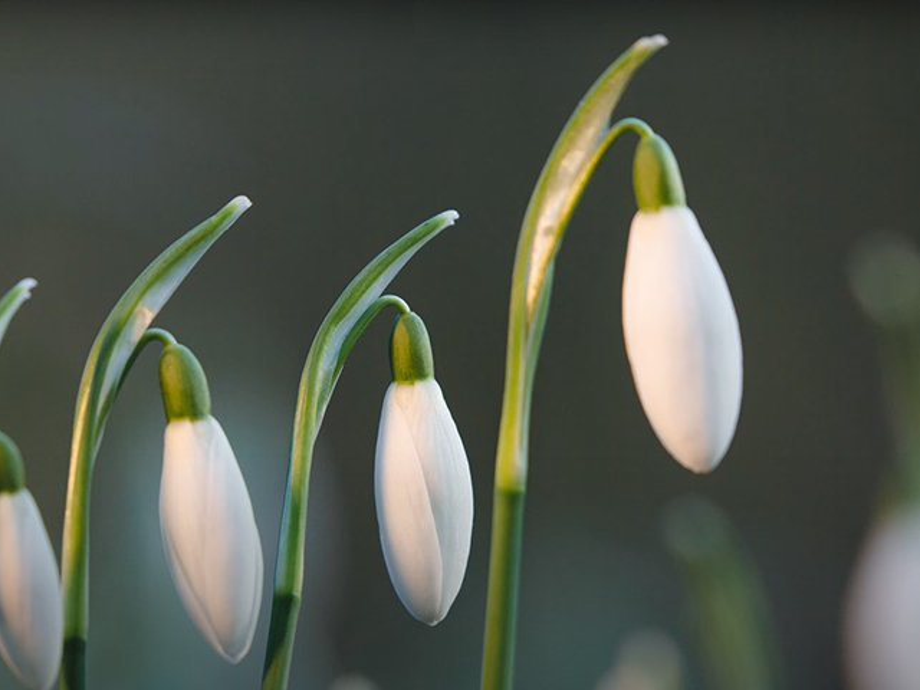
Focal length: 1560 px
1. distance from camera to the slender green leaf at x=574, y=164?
12.0 cm
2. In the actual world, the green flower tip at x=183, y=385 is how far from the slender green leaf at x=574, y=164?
3.4 cm
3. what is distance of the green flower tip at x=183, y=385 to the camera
11.9 cm
